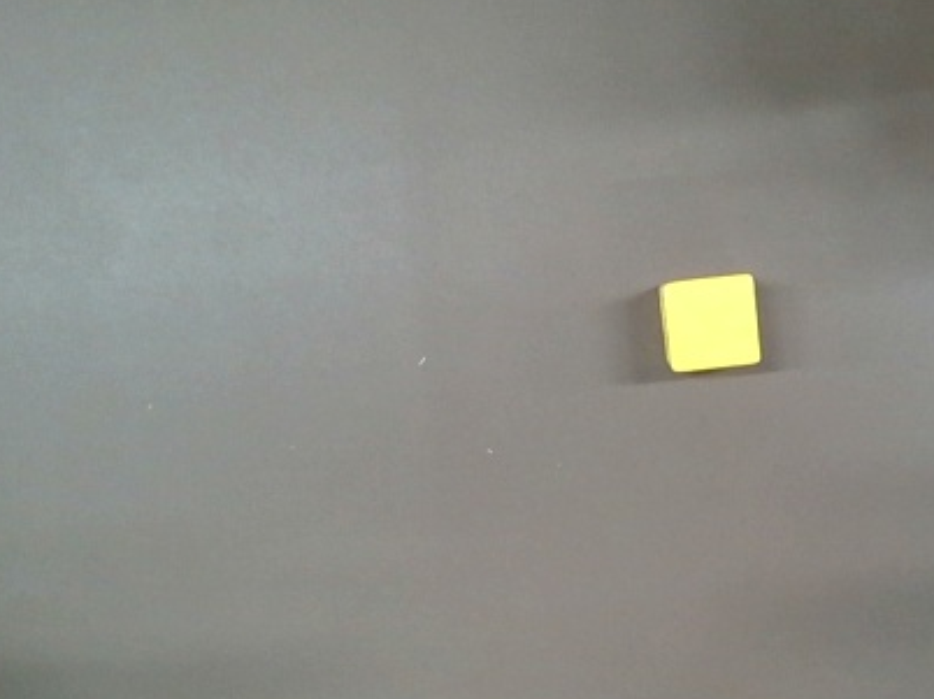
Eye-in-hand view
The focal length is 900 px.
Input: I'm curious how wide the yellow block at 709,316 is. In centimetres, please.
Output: Just about 5.1 cm.
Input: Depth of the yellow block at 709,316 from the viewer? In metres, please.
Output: Its depth is about 0.491 m.
